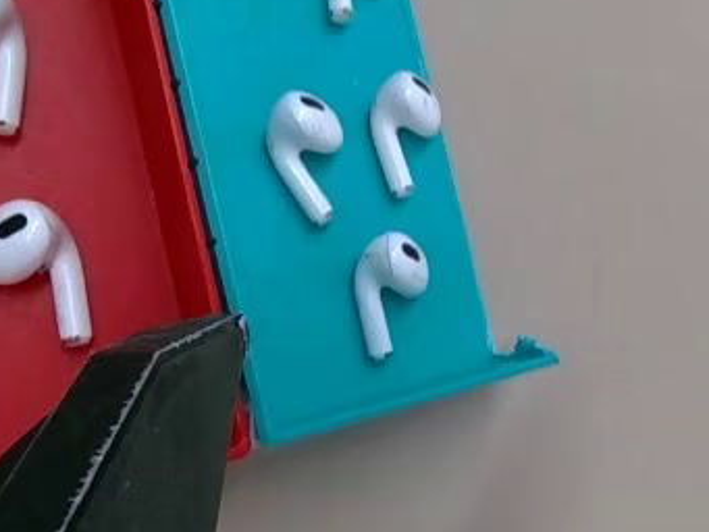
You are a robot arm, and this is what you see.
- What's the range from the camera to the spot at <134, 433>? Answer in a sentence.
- Looking through the camera, the spot at <134, 433> is about 7.0 centimetres away.
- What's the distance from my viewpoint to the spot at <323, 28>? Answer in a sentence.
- The depth of the spot at <323, 28> is 20.5 centimetres.
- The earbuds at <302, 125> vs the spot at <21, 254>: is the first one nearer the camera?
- No.
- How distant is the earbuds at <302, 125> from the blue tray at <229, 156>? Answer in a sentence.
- The actual distance between the blue tray at <229, 156> and the earbuds at <302, 125> is close to 1.8 centimetres.
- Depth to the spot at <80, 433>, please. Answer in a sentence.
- Seen from the camera, the spot at <80, 433> lies at a depth of 6.9 centimetres.
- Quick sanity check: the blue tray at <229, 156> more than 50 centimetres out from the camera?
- No.
